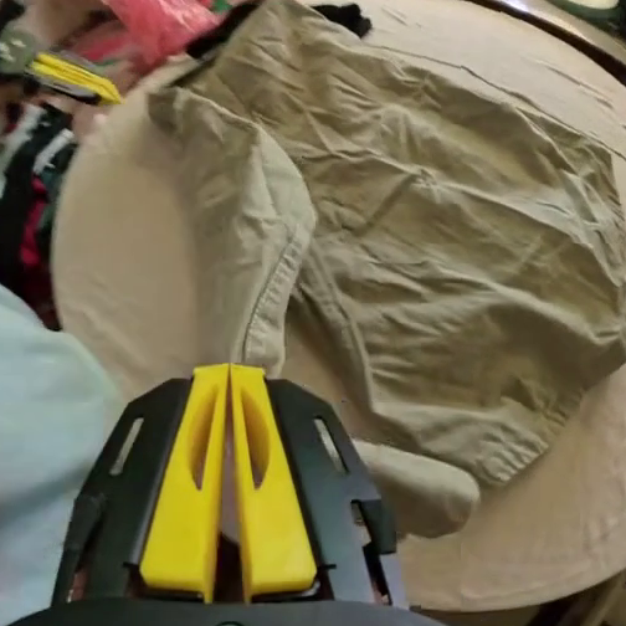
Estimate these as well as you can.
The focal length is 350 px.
Question: Is the spot at <196, 73> further away from the camera than the spot at <127, 176>? (yes/no)
Answer: Yes

Question: How far is the spot at <224, 76> from me, looking through this camera? Tell me briefly.
Answer: About 58.1 centimetres.

Question: depth from camera for the spot at <154, 329>
Tell me briefly.
Answer: About 39.1 centimetres.

